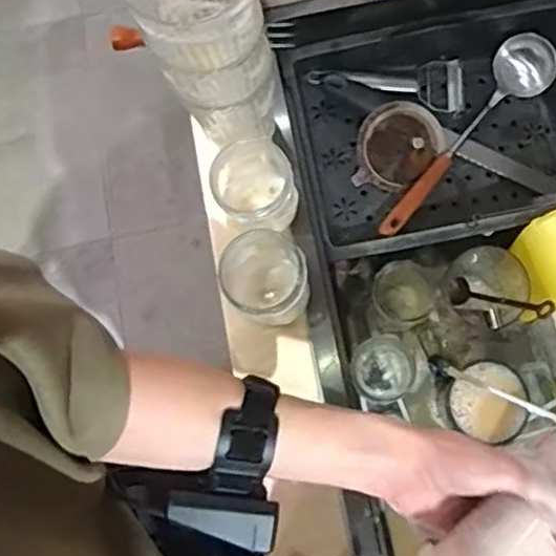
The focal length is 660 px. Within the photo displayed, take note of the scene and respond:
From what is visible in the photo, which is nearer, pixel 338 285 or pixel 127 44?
pixel 127 44

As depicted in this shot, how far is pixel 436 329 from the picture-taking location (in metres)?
0.76

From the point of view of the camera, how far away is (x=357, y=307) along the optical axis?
0.76 m

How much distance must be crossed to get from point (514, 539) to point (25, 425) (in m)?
0.28

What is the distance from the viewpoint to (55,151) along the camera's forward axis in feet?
4.87

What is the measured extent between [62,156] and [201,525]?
1.23 metres

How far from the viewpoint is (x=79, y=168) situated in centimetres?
148.1

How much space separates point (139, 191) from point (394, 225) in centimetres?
93.3

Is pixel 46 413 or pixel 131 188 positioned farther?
pixel 131 188

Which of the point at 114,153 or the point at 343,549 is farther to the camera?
the point at 114,153

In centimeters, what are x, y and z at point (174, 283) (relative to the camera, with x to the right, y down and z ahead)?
(-22.2, 1.0, 146.3)

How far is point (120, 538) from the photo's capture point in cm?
42.5

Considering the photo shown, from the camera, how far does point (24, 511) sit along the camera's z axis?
350 millimetres

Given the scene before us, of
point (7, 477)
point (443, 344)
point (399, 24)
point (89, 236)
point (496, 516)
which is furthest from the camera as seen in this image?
point (89, 236)

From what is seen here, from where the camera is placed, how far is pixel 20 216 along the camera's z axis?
1.51 metres

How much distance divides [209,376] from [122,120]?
1.16 metres

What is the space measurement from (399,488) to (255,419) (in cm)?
10.4

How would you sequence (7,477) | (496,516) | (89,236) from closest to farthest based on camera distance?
1. (7,477)
2. (496,516)
3. (89,236)

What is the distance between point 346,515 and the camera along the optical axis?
0.55 meters

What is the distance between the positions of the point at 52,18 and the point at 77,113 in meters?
0.26

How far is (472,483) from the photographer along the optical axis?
394 millimetres

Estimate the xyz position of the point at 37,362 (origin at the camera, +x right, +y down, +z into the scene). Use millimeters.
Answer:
(-115, 40, 333)

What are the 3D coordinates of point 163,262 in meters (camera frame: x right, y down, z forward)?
(-0.246, -0.035, 1.453)
